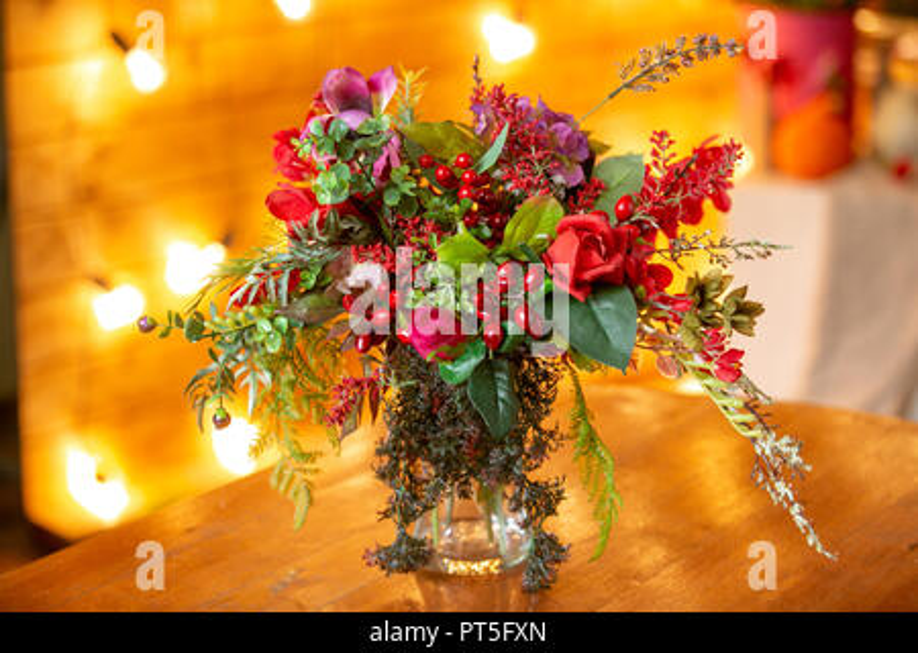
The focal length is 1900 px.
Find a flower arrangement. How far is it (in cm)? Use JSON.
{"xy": [476, 298], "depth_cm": 116.1}
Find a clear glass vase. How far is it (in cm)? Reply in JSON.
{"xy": [474, 554], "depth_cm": 130.6}
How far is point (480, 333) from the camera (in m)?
1.179
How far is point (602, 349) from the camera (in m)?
1.164
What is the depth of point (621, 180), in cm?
124.8
